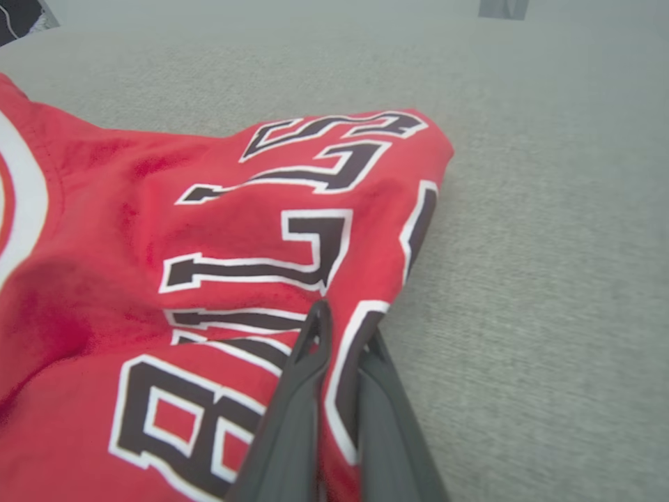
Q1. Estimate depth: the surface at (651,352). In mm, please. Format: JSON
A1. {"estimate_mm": 104}

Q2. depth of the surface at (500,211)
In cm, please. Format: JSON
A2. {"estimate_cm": 14.5}

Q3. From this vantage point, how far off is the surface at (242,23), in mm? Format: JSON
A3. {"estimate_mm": 335}

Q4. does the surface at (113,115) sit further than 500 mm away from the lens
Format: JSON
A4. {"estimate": false}

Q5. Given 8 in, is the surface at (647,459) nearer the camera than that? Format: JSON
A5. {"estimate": true}

